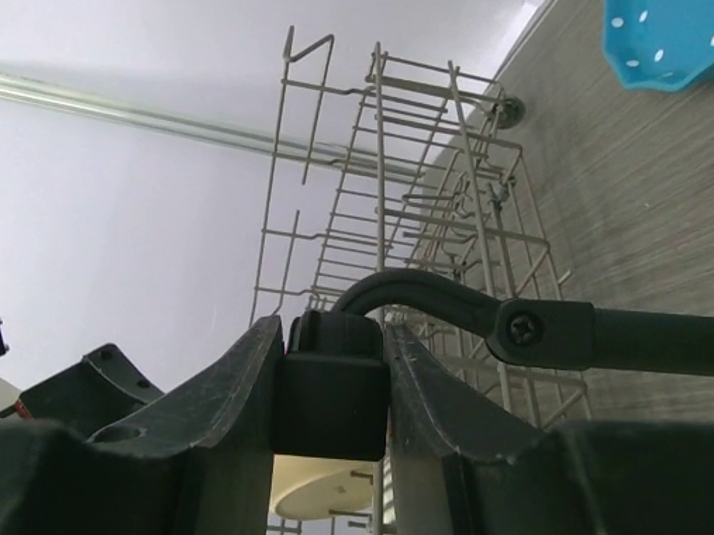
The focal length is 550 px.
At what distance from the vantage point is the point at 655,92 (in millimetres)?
365

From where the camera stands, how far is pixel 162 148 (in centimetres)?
89.8

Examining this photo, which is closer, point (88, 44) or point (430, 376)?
point (430, 376)

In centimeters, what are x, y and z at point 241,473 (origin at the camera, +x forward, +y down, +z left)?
(8.3, 3.1, 1.8)

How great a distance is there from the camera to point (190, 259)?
33.92 inches

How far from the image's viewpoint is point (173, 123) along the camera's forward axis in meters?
0.89

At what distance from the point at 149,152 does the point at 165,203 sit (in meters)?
0.09

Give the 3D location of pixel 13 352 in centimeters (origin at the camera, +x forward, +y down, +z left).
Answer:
(77.3, 12.2, 49.4)

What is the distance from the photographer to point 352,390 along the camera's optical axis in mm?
131

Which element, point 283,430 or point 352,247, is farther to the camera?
point 352,247

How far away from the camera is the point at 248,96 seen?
0.83m

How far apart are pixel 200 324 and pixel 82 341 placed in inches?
6.72

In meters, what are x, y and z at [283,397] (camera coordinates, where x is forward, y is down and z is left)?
(0.131, 0.031, 0.017)

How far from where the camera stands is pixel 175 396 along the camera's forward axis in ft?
0.30

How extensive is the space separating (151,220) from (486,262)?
654 millimetres

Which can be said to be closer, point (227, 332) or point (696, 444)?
point (696, 444)

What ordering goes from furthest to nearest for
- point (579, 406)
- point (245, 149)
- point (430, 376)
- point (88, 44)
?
1. point (245, 149)
2. point (88, 44)
3. point (579, 406)
4. point (430, 376)

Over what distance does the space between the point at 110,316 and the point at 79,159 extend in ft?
0.85

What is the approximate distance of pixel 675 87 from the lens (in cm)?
31.3

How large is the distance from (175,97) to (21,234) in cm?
31.3

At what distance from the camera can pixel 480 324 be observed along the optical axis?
159 millimetres

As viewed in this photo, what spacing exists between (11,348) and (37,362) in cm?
4.2

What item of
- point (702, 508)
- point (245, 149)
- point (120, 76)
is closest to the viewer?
point (702, 508)
